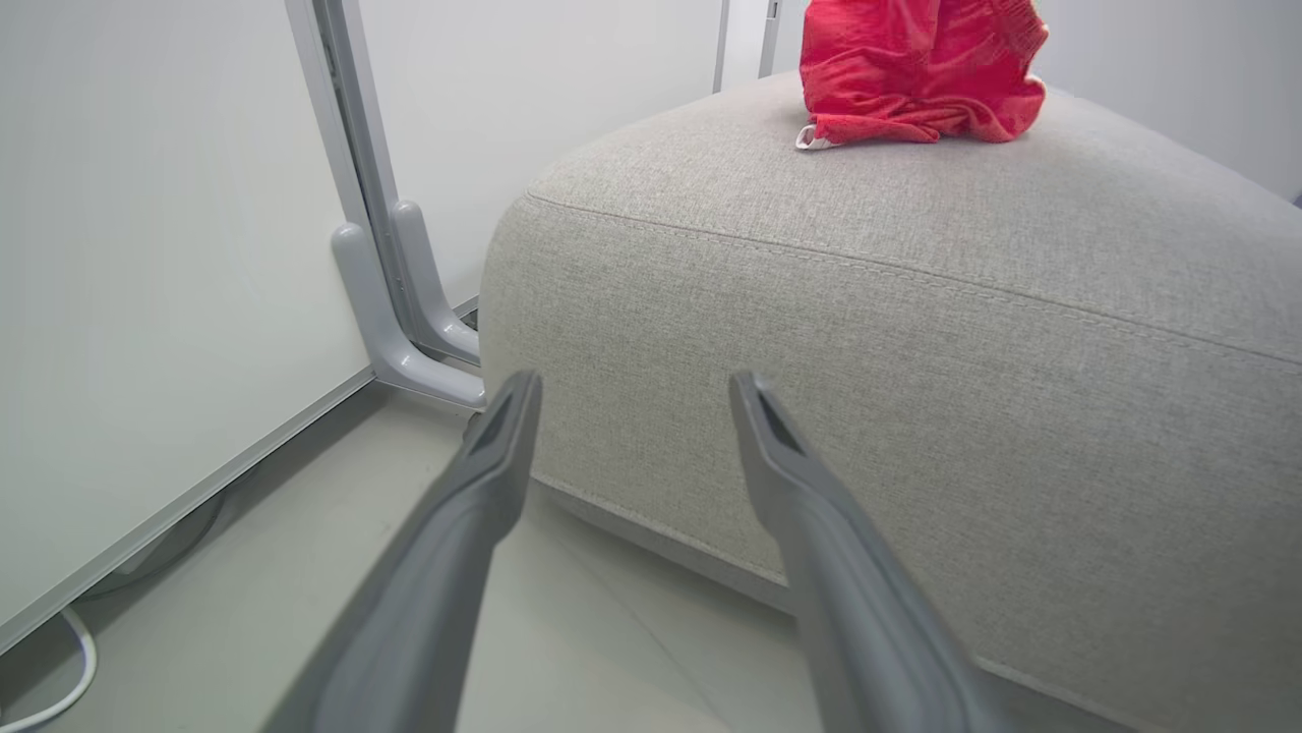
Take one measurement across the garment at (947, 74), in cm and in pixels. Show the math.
Physical size: about 13.6 cm
Endpoints: (801, 74), (1028, 74)
Apparent size = 1028 - 801 = 227 px
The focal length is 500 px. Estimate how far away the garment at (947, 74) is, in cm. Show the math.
Distance = focal length * physical size / apparent size = 500 * 13.6 / 227 = 30.0 cm
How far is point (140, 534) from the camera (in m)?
0.393
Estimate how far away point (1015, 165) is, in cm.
28.1
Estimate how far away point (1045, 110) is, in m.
0.393
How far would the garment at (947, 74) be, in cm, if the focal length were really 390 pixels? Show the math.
Distance = focal length * physical size / apparent size = 390 * 13.6 / 227 = 23.4 cm
